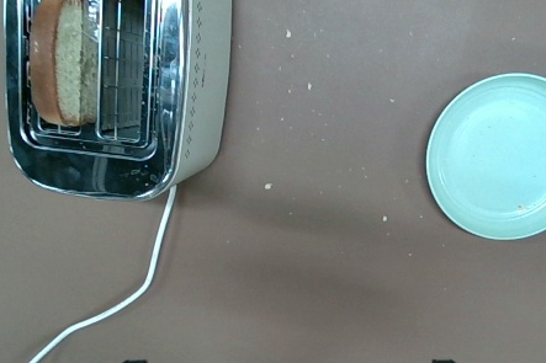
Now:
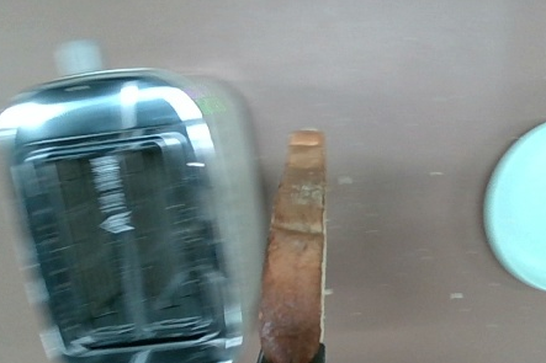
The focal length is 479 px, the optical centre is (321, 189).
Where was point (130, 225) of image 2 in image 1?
[100, 42]
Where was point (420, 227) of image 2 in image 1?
[366, 146]
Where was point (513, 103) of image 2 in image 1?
[474, 53]
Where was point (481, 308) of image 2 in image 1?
[403, 235]
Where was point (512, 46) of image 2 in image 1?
out of view
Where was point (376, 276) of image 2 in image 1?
[316, 182]
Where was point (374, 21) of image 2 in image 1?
out of view
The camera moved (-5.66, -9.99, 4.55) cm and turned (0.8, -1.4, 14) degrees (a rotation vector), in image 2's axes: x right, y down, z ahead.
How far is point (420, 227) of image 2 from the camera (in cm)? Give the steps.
Match in image 1: (366, 146)
Lens distortion: small
With the camera's turn undone = (366, 146) rotated by (-0.8, 1.4, -14) degrees = (367, 142)
Disparity in y = 142 - 227 = -85 px
Pixels from centre = 142 - 189 = -47 px
Depth = (focal length × move down - pixels from centre × move ahead) / disparity = (479 × (-9.99) - (-47) × 4.55) / (-85) = (-4785.21 - (-213.85)) / (-85) = -4571.36 / (-85) = 53.8 cm
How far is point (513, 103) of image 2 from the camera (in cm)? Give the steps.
Match in image 1: (474, 53)
Lens distortion: small
With the camera's turn undone = (474, 53) rotated by (-0.8, 1.4, -14) degrees = (449, 25)
Disparity in y = 25 - 103 = -78 px
Pixels from centre = 25 - 189 = -164 px
Depth = (focal length × move down - pixels from centre × move ahead) / disparity = (479 × (-9.99) - (-164) × 4.55) / (-78) = (-4785.21 - (-746.2)) / (-78) = -4039.01 / (-78) = 51.8 cm
